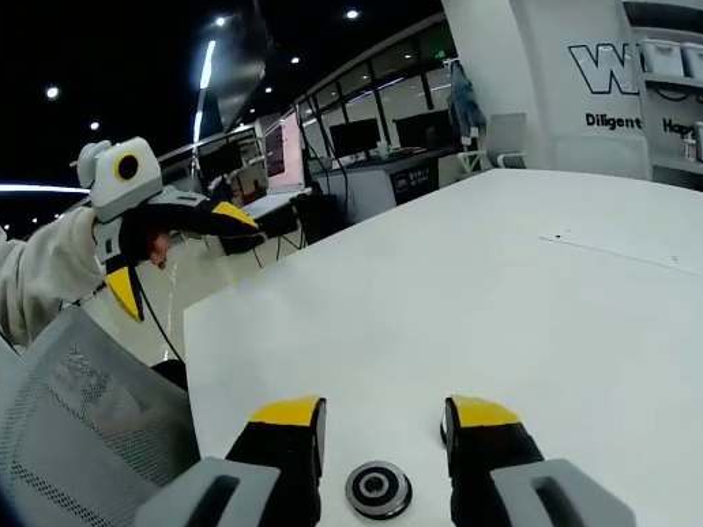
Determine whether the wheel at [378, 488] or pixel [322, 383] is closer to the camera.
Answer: wheel at [378, 488]
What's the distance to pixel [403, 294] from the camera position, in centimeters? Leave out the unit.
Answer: 38.9
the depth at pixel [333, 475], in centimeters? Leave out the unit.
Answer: 17.7
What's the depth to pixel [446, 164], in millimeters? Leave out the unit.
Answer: 2292
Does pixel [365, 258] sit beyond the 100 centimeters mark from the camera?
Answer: no
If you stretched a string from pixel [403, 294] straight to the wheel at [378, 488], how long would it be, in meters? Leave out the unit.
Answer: 0.271
